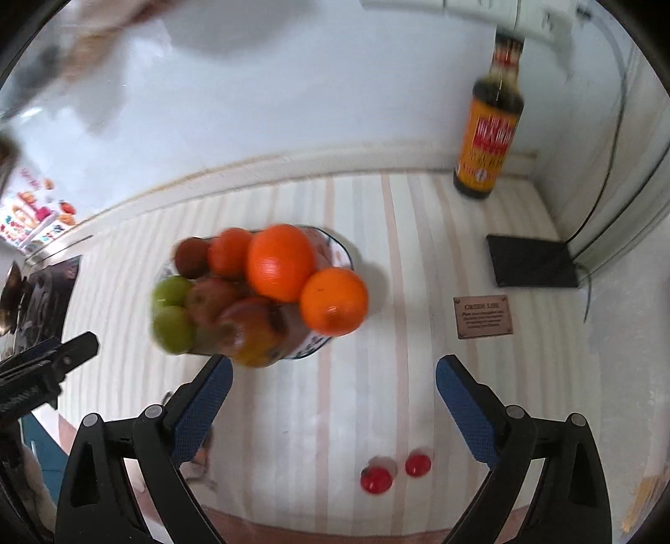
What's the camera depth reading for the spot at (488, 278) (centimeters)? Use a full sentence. The camera sees the spot at (488, 278) at a depth of 27.2 cm.
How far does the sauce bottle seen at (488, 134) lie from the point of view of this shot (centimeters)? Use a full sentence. From the lens, the sauce bottle seen at (488, 134) is about 21.7 cm away.
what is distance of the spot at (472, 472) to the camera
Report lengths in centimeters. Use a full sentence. The z-distance from the camera to the spot at (472, 472) is 18.9 cm.
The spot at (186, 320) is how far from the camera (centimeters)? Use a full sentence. The camera sees the spot at (186, 320) at a depth of 23.8 cm.
